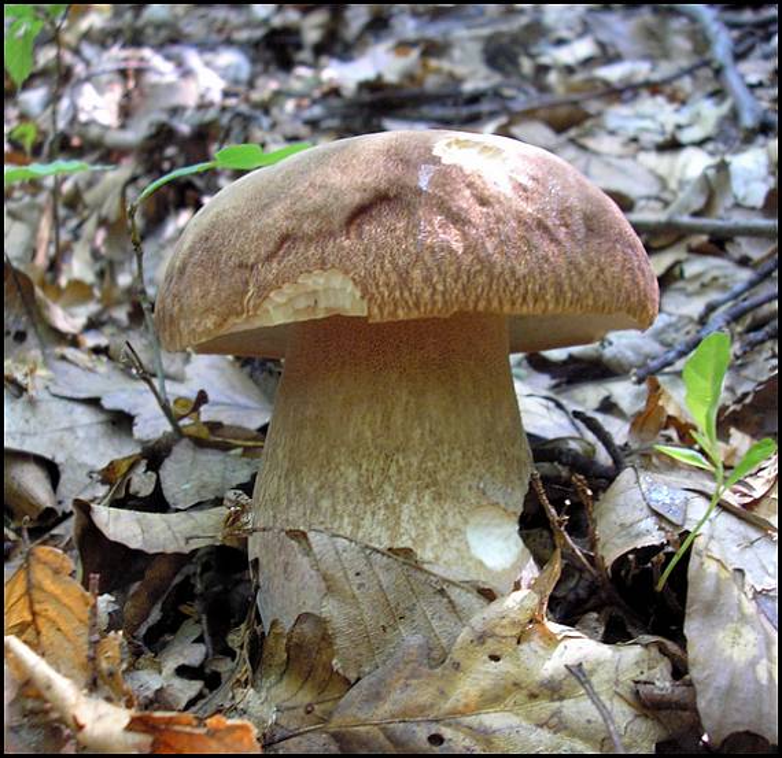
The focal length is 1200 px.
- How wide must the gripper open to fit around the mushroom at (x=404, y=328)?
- 4.6 inches
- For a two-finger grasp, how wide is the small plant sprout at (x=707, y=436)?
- 1.1 inches
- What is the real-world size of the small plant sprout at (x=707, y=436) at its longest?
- 2.3 inches
